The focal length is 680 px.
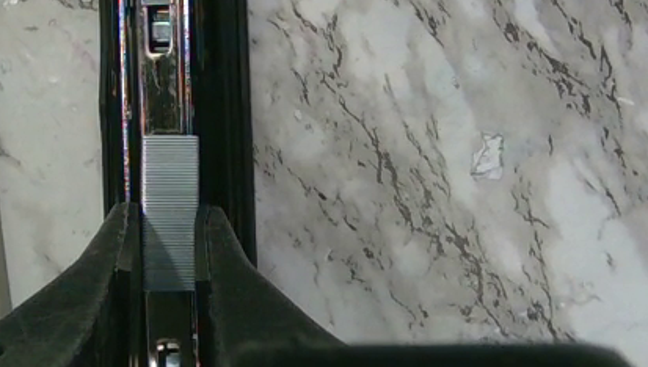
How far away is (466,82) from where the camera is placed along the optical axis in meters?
0.18

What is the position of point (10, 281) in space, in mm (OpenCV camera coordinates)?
(-89, 29, 185)

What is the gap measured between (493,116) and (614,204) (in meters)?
0.04

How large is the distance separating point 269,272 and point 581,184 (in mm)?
82

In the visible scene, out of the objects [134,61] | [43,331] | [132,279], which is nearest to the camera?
[43,331]

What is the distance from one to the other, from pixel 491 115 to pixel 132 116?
0.298 ft

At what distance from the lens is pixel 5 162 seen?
0.18 m

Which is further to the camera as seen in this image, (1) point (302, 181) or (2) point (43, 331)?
(1) point (302, 181)

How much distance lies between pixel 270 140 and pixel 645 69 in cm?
9.3

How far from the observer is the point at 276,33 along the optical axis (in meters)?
0.17

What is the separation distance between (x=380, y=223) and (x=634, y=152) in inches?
2.54

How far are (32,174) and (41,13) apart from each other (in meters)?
0.04

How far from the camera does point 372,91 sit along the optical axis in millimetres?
179

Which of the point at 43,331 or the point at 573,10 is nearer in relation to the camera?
the point at 43,331

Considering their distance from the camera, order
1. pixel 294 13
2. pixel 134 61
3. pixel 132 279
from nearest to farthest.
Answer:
pixel 132 279
pixel 134 61
pixel 294 13

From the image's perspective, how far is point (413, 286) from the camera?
18.9 cm

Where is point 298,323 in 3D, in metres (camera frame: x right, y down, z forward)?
(-0.003, 0.017, 0.086)

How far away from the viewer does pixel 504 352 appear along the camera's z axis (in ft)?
0.12

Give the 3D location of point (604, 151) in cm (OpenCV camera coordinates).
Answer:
(6.9, -0.9, 18.4)

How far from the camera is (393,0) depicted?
0.574 ft

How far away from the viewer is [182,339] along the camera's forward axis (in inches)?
5.83

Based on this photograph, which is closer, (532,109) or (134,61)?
(134,61)

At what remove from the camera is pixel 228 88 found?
0.16 metres
